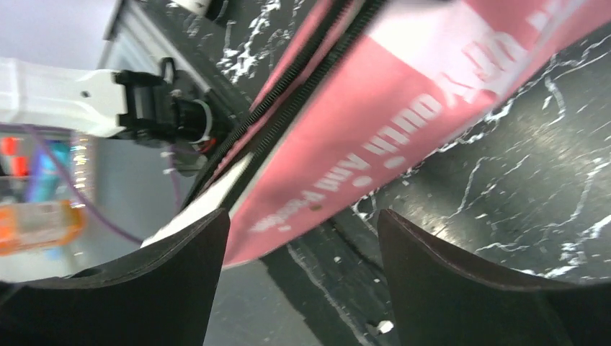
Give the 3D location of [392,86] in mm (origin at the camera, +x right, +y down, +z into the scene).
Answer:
(35, -37, 127)

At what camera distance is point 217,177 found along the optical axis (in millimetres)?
178

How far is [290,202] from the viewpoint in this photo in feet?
0.607

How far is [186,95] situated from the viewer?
494mm

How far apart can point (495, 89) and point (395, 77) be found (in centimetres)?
4.5

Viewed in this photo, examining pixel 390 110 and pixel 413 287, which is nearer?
pixel 413 287

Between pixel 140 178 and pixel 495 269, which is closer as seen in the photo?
pixel 495 269

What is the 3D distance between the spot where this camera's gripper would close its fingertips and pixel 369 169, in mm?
49

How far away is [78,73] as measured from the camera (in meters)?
0.313

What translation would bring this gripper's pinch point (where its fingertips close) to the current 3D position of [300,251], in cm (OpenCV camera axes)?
(-0.6, 7.8, 25.5)

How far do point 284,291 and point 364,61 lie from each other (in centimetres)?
35.9

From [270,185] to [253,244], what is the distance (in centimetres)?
7.2

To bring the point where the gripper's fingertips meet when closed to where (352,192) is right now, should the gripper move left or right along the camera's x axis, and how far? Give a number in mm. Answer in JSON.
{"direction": "right", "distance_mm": 30}

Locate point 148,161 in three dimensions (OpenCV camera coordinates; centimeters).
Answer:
(-28.5, -2.6, 56.0)

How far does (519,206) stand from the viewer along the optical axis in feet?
0.923

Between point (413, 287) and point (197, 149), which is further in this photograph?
point (197, 149)

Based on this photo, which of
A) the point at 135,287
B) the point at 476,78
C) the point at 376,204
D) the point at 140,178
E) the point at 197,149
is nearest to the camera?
the point at 135,287

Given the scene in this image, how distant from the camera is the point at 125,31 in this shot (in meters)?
0.590

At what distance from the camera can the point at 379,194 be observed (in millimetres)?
347

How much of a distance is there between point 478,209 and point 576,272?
0.291 ft

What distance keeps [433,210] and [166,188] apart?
431 millimetres

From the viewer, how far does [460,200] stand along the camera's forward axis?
1.003 ft

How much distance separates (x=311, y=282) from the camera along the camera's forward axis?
393 mm

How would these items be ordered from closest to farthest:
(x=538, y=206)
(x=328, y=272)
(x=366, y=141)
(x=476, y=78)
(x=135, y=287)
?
1. (x=135, y=287)
2. (x=476, y=78)
3. (x=366, y=141)
4. (x=538, y=206)
5. (x=328, y=272)

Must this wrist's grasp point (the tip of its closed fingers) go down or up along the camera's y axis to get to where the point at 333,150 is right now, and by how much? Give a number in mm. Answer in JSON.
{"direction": "up", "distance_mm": 33}

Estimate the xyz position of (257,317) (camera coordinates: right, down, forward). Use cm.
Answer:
(-6.9, 20.1, 44.1)

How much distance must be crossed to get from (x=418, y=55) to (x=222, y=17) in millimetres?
425
